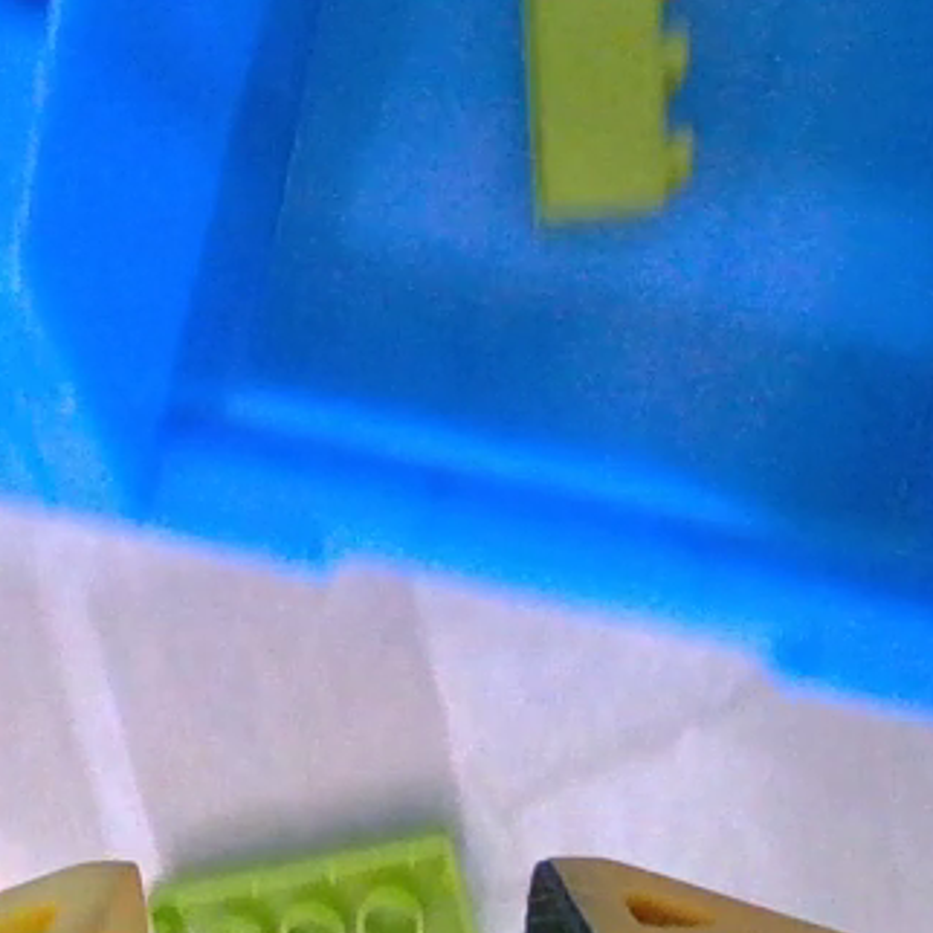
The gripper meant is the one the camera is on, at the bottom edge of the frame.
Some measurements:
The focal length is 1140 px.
lateral correction for the lime green lego near column 601, row 13	right
Fingers up or down in cam image for the lime green lego near column 601, row 13	up
the lime green lego near column 601, row 13 along-axis offset from the gripper tips (millimeters)	126
